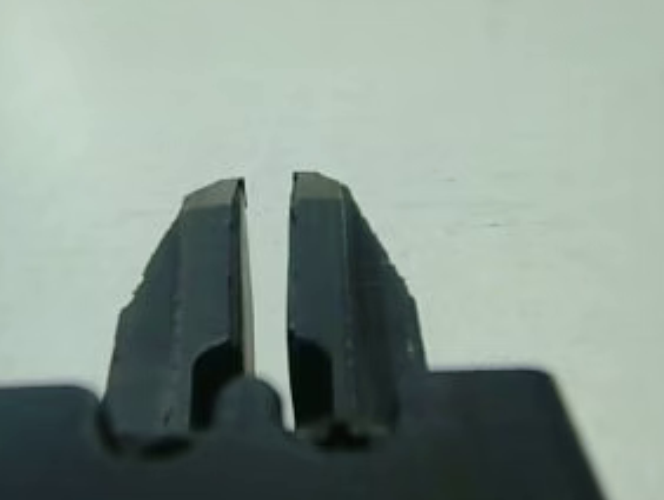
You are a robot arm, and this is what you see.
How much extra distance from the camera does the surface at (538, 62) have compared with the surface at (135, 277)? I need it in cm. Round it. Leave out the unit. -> 8
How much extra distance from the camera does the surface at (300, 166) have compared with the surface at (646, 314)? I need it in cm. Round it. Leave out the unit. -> 8
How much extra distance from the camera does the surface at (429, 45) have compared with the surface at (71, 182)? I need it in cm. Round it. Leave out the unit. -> 6
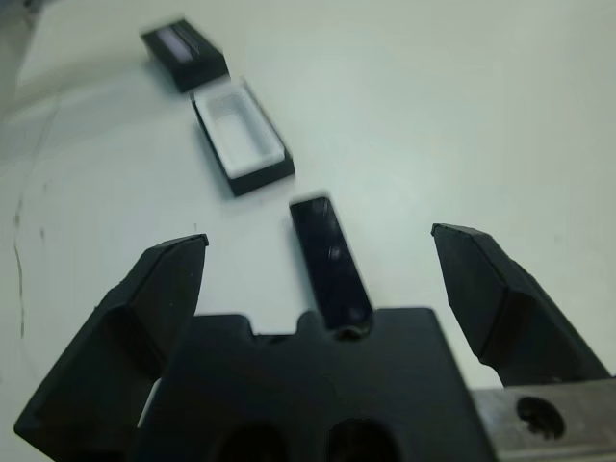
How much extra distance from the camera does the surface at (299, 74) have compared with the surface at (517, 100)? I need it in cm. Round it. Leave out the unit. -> 4
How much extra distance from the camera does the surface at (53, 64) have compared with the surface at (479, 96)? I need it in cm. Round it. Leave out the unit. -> 10
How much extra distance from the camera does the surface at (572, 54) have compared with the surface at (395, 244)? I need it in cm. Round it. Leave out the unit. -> 8
